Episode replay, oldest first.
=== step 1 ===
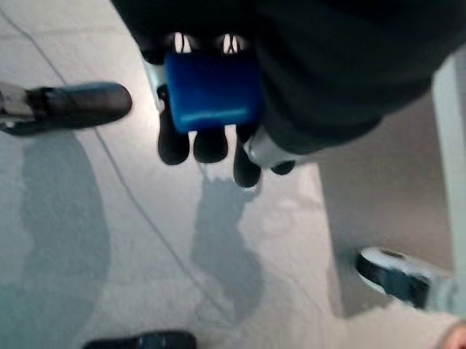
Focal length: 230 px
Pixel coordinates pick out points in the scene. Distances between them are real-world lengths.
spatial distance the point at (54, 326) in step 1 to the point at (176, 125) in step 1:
18.4 inches
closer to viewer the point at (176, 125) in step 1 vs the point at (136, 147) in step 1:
the point at (176, 125) in step 1
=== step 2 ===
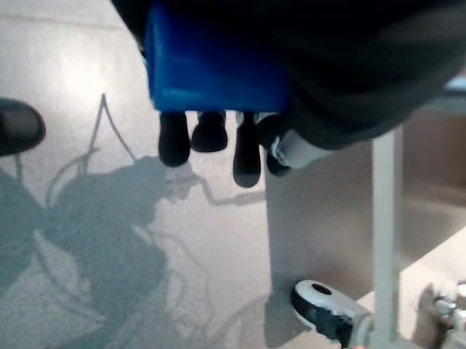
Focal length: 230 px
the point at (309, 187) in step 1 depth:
18.2 inches
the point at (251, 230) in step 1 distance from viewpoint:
17.0 inches
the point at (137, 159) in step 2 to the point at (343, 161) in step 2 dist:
19.3 inches
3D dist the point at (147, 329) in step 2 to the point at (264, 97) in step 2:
16.6 inches
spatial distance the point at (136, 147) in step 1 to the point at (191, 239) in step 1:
7.7 inches
